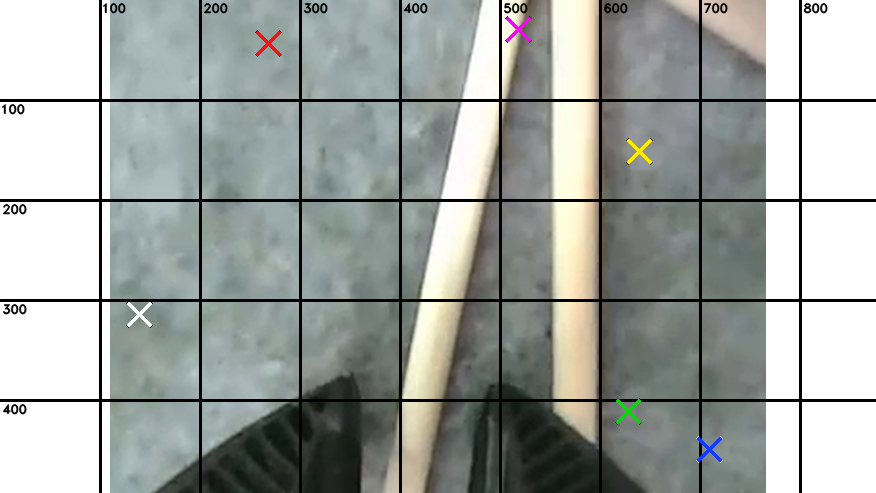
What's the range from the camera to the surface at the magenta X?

12.3 cm.

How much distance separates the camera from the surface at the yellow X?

12.5 cm.

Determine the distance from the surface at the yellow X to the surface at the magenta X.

2.4 cm.

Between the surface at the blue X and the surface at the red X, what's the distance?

9.0 cm.

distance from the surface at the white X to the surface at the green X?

7.8 cm.

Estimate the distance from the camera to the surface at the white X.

13.9 cm.

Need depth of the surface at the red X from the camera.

12.8 cm.

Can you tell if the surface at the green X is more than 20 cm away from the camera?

No.

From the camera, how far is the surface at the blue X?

13.5 cm.

